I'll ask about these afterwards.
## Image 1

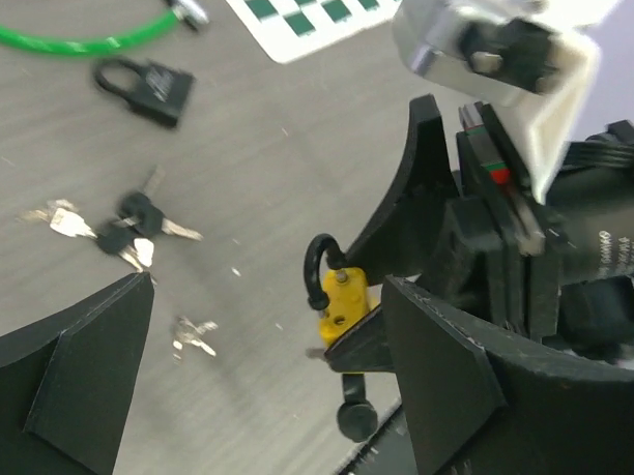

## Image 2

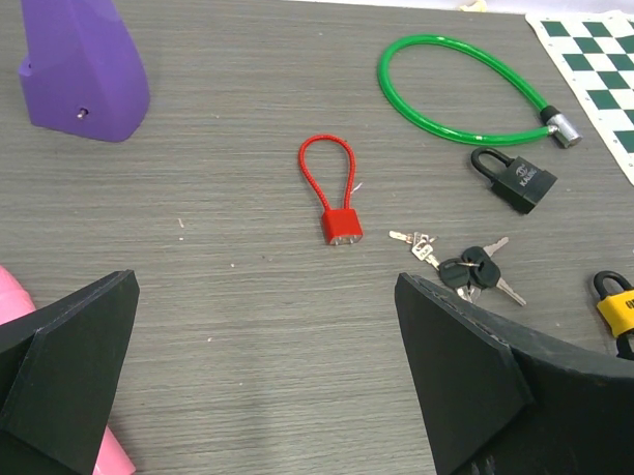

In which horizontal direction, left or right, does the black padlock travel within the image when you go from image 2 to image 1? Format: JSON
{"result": "left"}
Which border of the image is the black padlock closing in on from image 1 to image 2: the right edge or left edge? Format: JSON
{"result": "right edge"}
